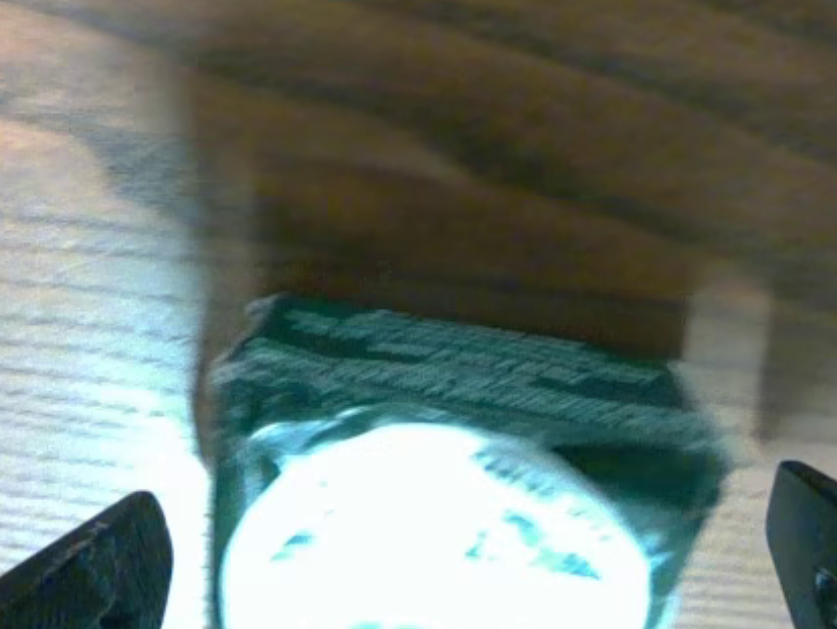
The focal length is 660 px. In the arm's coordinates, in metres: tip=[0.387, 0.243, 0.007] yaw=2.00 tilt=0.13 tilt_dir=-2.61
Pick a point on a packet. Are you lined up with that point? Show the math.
Packet: at (472, 470)
Where the gripper would land: (449, 539)
Gap right in the picture ≈ 0.003 m
Gap up in the picture ≈ 0.019 m
Picture right, in the arm's axes = (cos(yaw), sin(yaw)) = (cos(2.00), sin(2.00)) = (-0.416, 0.909)
Picture up, in the arm's axes = (-sin(yaw), cos(yaw)) = (-0.909, -0.416)
Move = gap right * picture right + gap up * picture up = 0.003 * (-0.416, 0.909) + 0.019 * (-0.909, -0.416) = (-0.019, -0.005) m
New position = tip + move = (0.387, 0.243) + (-0.019, -0.005) = (0.368, 0.238) m
Length of the move = sqrt((-0.019)^2 + (-0.005)^2) = 0.01965 m
Lined up (within 0.02 m)? 0.01965 < 0.02, so yes
